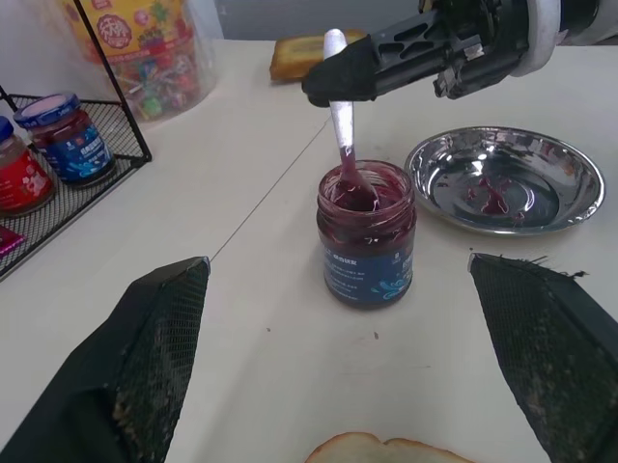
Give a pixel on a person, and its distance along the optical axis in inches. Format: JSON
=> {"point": null, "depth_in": null}
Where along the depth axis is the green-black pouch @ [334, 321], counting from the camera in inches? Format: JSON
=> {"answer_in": null}
Depth reading at the spot at pixel [435, 66] in inches? Format: JSON
=> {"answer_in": 7.3}
The spot at pixel [344, 400] from the spot at pixel [537, 322], distance in inches? Format: JSON
=> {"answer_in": 6.1}
